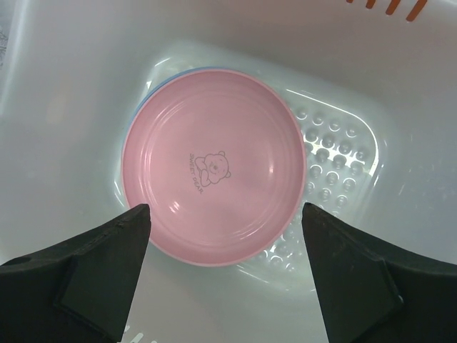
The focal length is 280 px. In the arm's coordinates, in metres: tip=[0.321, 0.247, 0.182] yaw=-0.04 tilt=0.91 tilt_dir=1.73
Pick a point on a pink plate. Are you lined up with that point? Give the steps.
Pink plate: pixel (213, 156)
Where the gripper would land if lowered straight down: (261, 195)
Offset right in the image ~ -0.054 m
Offset up in the image ~ 0.040 m
Image right, in the arm's axes = (cos(yaw), sin(yaw)) = (cos(-0.04), sin(-0.04)) = (0.999, -0.040)
Image up, in the arm's axes = (-sin(yaw), cos(yaw)) = (0.040, 0.999)
Move = offset right * image right + offset up * image up = -0.054 * (0.999, -0.040) + 0.040 * (0.040, 0.999) = (-0.052, 0.042) m
Goal = tip + move = (0.321, 0.247) + (-0.052, 0.042) = (0.269, 0.289) m
Distance to move = sqrt((-0.052)**2 + 0.042**2) = 0.067 m
Lined up (within 0.02 m)? 0.067 >= 0.02, so no
